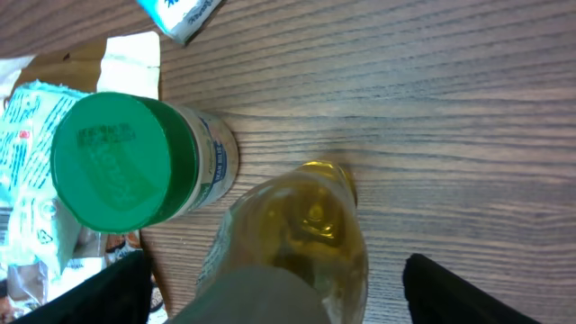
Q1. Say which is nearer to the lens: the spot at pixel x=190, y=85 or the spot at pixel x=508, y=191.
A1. the spot at pixel x=508, y=191

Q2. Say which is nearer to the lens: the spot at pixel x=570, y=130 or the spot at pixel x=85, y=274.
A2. the spot at pixel x=570, y=130

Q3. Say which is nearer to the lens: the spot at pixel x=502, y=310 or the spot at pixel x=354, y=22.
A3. the spot at pixel x=502, y=310

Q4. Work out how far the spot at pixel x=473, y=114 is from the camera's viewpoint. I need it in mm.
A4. approximately 176 mm

